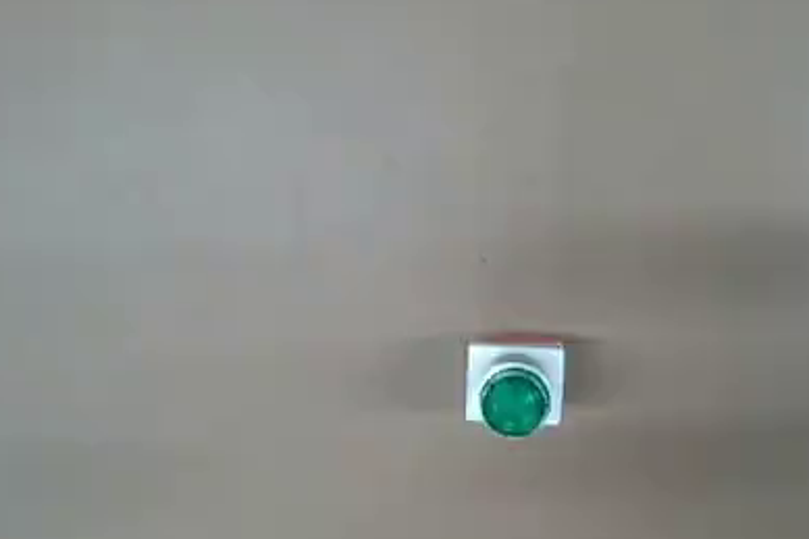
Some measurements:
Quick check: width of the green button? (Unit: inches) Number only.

0.9

